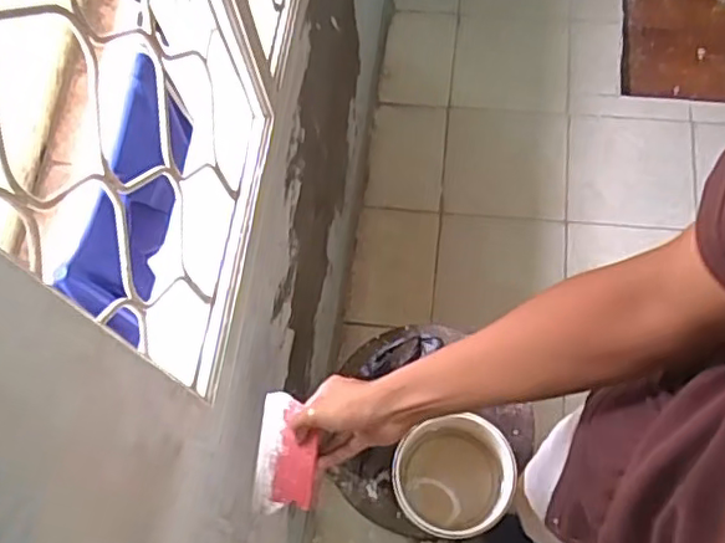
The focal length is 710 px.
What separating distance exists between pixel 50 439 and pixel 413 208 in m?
1.31

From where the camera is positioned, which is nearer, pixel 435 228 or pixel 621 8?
pixel 435 228

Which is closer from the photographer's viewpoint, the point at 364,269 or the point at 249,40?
the point at 249,40

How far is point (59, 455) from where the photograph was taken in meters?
0.48

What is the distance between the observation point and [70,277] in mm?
1018

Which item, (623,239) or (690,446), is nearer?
(690,446)

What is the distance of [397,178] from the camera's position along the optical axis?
1732 millimetres

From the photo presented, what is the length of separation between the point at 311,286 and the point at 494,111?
2.408ft

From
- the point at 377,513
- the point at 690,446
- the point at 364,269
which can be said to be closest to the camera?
the point at 690,446

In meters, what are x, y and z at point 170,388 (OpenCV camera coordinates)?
(-0.181, 0.111, 0.671)

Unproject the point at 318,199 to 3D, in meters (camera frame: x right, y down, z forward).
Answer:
(-0.087, -0.144, 1.417)

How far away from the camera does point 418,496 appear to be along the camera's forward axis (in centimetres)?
99.8

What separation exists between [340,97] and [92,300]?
63.1 cm

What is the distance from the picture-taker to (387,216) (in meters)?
1.69

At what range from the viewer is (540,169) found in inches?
67.14

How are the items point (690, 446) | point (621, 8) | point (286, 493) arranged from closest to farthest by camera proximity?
point (690, 446) → point (286, 493) → point (621, 8)

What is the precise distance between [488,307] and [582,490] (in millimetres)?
1188

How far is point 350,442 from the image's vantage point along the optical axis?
71.7cm

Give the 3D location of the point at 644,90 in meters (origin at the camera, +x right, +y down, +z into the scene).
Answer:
(0.742, -0.477, 1.858)

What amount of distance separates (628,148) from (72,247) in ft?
4.27

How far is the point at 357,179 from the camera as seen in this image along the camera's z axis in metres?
1.65

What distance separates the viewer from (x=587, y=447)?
557 millimetres

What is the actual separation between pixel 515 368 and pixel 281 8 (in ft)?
2.28
